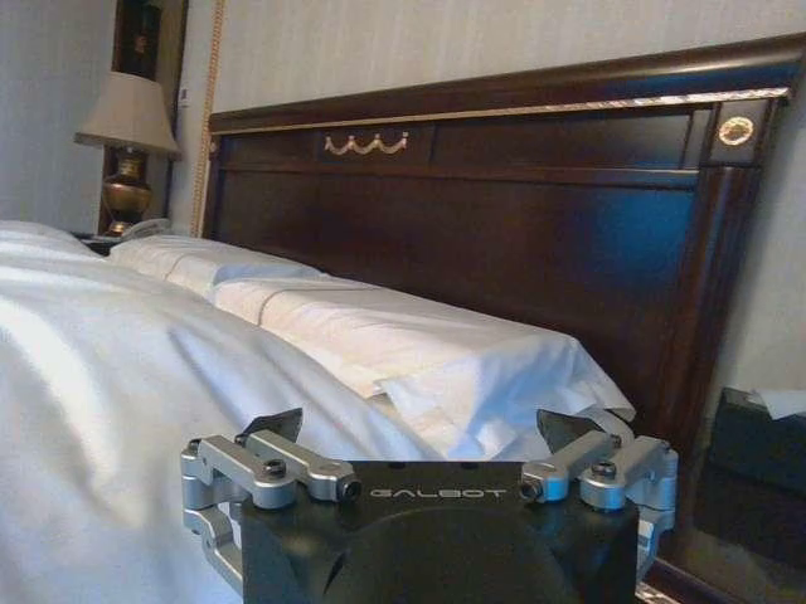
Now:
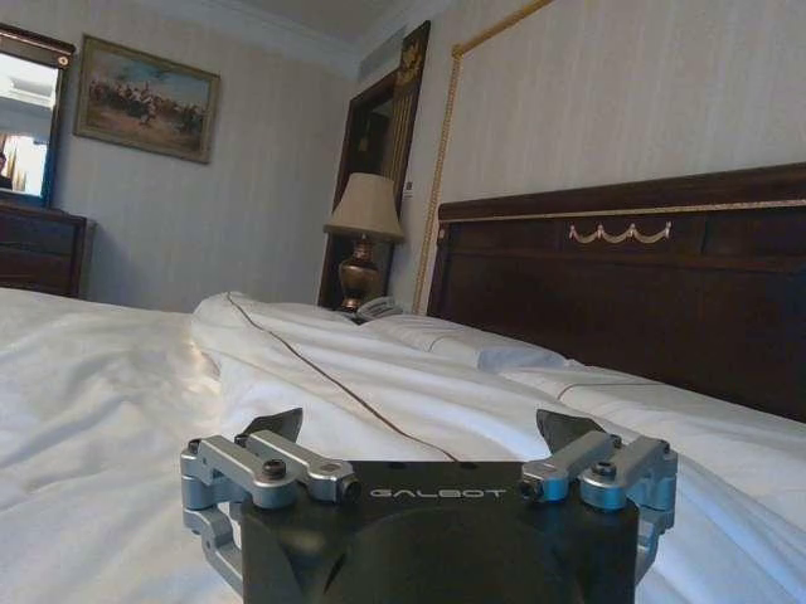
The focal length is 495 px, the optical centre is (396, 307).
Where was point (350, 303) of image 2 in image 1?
[118, 227]
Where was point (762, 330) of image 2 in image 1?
[472, 234]
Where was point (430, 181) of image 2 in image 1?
[203, 89]
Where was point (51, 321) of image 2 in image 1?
out of view
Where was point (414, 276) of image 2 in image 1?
[192, 196]
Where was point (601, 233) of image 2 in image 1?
[352, 144]
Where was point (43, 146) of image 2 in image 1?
out of view
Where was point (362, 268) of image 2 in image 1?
[129, 187]
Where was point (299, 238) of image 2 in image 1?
[65, 154]
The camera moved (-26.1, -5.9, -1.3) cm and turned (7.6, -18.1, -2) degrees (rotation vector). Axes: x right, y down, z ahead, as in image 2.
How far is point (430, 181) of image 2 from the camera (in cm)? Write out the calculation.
In image 1: (203, 89)
Lens distortion: small
Without the rotation = (203, 89) rotated by (-7.6, 18.1, 2) degrees = (379, 172)
Parallax in x = 379 - 430 = -51 px
Pixels from centre = 379 - 396 = -17 px
Depth = (focal length × move right - pixels from centre × move ahead) / parallax = (495 × (-26.1) - (-17) × (-1.3)) / (-51) = (-12919.5 - 22.1) / (-51) = -12941.6 / (-51) = 253.8 cm
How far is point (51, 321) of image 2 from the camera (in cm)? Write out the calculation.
In image 1: out of view, so can't triangulate
Depth ≈ 101.7 cm
